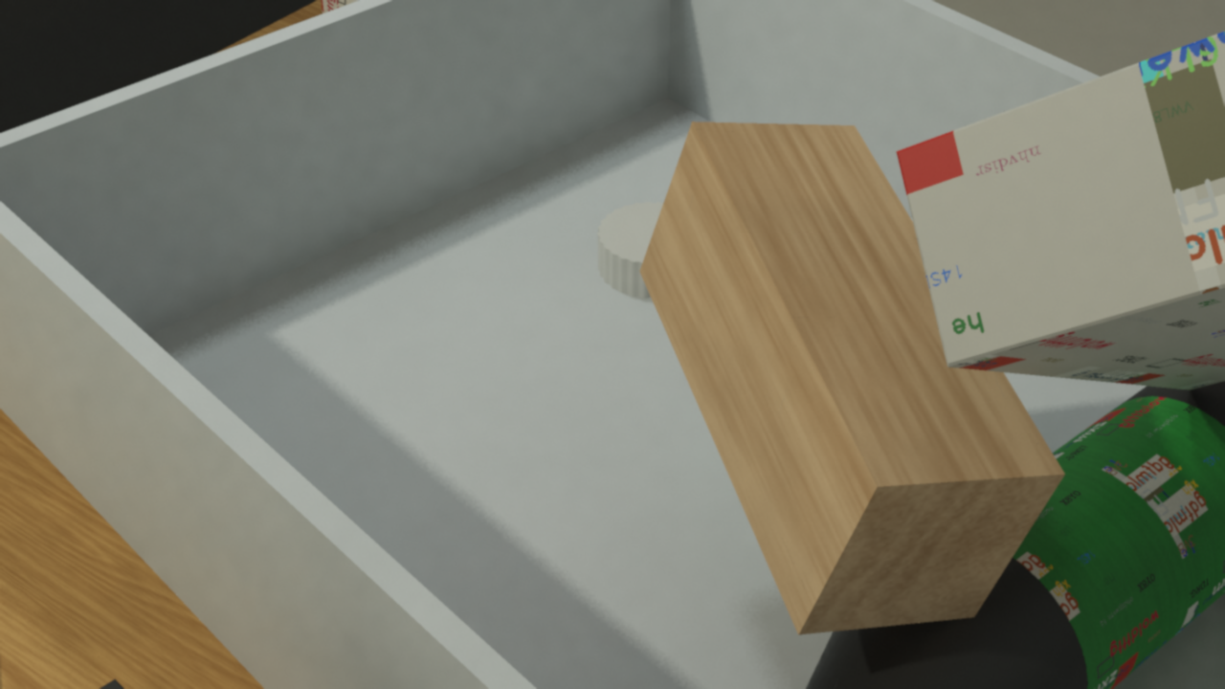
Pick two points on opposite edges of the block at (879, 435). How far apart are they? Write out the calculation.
Real size ≈ 17.9 cm
Edge pixels: (742, 122), (959, 618)
Size in pixels = √((959 - 742)² + (618 - 122)²) = 541 px
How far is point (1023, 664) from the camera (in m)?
0.549
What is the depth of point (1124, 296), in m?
0.432
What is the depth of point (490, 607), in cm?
65.5
